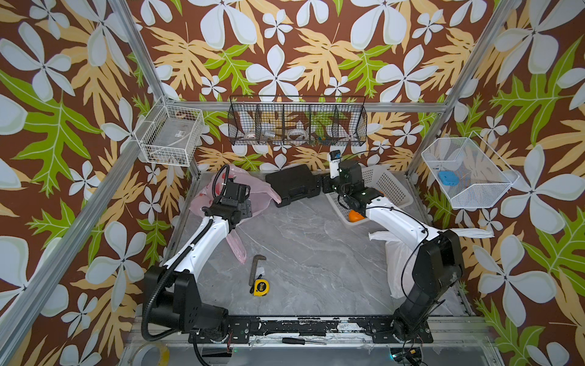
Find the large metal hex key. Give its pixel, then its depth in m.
(256, 258), 0.914 m
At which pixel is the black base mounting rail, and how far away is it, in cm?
(381, 328), 75.8 cm
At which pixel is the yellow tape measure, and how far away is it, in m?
(261, 288), 0.823 m
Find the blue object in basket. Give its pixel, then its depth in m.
(448, 178), 0.842 m
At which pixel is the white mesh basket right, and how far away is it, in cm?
(470, 176), 83.4 cm
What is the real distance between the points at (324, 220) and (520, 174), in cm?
66.6
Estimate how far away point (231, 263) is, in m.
0.904
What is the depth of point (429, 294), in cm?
49.5
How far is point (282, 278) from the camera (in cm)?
87.4
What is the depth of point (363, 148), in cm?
114.8
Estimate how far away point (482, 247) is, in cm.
78.4
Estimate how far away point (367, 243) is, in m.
0.970
